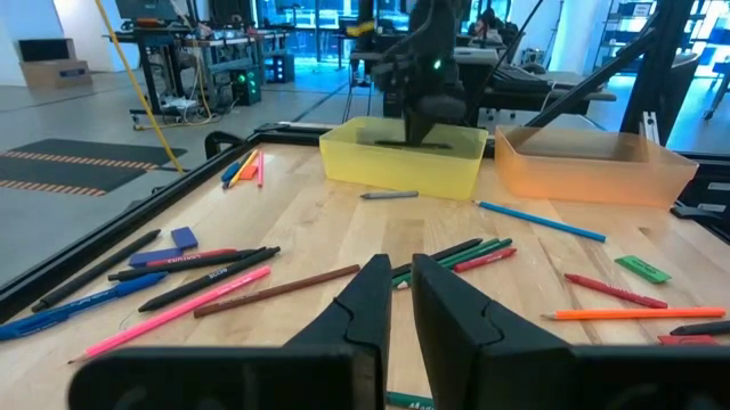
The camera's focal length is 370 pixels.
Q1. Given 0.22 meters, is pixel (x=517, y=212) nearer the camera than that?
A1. No

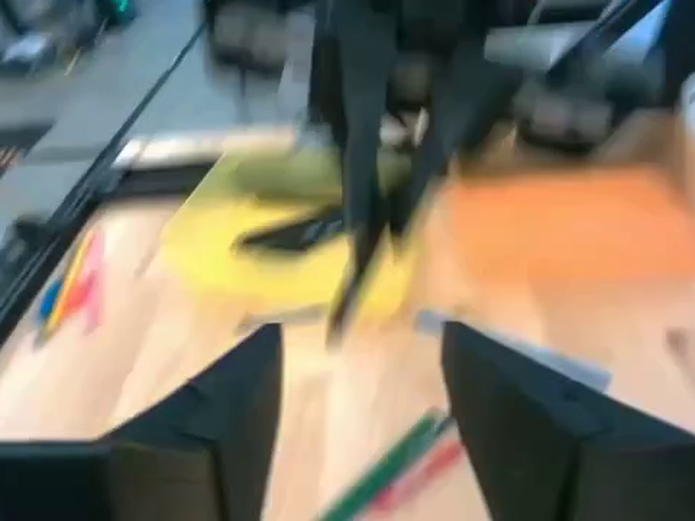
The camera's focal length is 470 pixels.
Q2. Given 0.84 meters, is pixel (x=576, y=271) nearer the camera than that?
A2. Yes

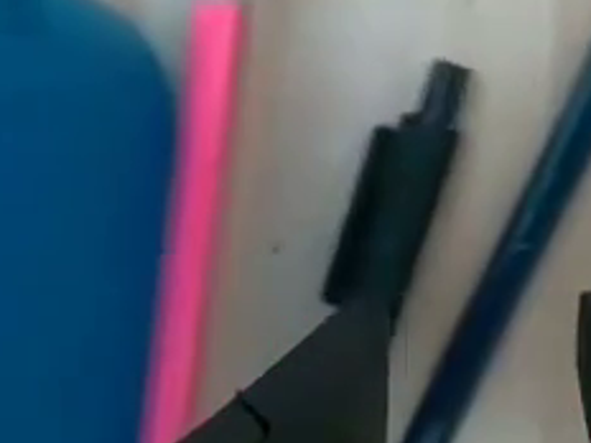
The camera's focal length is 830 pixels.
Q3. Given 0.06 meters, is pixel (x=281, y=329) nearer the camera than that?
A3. No

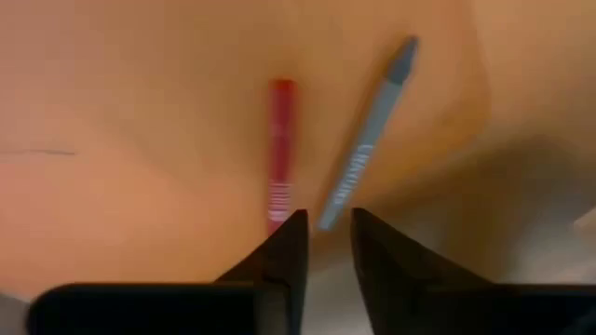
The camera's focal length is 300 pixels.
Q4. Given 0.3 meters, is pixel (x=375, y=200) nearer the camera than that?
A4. Yes

